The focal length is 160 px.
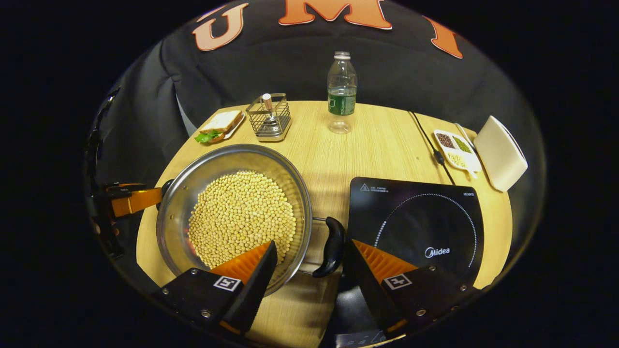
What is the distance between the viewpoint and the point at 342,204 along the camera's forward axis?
0.26 m

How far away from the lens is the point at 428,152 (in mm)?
315

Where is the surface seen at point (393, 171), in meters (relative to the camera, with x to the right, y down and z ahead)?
(0.172, -0.015, 0.289)

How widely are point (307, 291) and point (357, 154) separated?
0.31m

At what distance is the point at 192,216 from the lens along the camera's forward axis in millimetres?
219

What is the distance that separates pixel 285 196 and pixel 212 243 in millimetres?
156

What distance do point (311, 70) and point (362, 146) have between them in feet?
1.14

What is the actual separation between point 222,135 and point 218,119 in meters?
0.10

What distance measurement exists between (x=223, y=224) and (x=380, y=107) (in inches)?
23.73

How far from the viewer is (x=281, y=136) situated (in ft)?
1.15

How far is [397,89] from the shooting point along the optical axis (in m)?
0.40

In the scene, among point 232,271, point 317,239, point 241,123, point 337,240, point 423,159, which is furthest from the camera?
point 241,123

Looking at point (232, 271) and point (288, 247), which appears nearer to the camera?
point (232, 271)

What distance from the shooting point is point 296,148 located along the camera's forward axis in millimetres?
350

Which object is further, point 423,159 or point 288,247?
point 423,159

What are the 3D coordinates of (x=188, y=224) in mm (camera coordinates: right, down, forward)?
(-227, 98, 208)

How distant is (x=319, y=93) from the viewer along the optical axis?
19.16 inches

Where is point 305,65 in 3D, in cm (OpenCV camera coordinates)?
(-1.6, -42.1, 38.2)

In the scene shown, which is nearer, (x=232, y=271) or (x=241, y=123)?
(x=232, y=271)

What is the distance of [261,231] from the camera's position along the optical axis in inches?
8.26

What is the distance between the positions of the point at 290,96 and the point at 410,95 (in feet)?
1.50

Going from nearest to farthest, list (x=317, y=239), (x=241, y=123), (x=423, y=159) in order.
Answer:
(x=317, y=239) < (x=423, y=159) < (x=241, y=123)

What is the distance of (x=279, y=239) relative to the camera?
0.656ft
